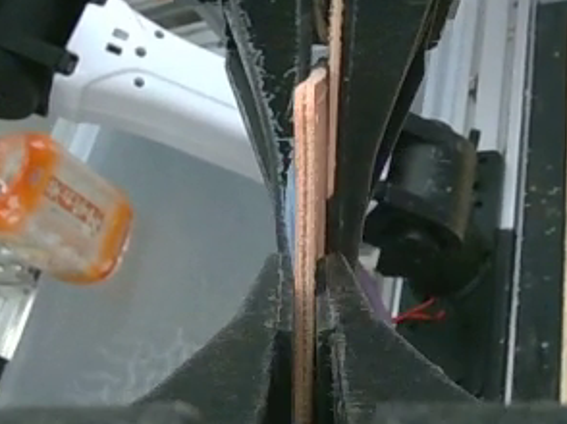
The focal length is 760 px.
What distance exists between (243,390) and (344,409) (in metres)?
0.01

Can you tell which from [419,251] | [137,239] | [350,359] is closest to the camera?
[350,359]

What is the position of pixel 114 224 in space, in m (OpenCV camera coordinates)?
(-0.166, 0.012, 0.754)

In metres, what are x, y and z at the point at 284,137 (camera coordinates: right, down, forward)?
(0.000, -0.016, 0.164)

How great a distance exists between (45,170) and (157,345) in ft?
0.61

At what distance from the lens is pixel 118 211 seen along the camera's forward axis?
761 millimetres

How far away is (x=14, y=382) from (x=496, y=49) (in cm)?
56.3

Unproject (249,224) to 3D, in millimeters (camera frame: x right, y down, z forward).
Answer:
(-31, 11, 706)

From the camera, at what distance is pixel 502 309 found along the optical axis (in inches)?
20.90

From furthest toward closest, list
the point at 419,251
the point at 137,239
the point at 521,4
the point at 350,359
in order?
1. the point at 137,239
2. the point at 521,4
3. the point at 419,251
4. the point at 350,359

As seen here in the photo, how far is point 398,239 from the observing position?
46.3 cm

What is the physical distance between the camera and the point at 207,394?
8.1cm

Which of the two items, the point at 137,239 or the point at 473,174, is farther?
the point at 137,239

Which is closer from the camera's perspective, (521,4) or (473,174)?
(473,174)

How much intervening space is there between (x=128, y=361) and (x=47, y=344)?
119mm

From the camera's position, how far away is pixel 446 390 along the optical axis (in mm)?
82

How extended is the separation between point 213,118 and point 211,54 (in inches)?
1.62

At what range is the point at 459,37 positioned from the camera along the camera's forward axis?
68.8cm

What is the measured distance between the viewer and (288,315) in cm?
10.9

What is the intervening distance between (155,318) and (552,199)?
36.6 centimetres

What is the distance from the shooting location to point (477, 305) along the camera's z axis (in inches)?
21.15

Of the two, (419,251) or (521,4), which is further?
(521,4)

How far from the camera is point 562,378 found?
1.621 feet
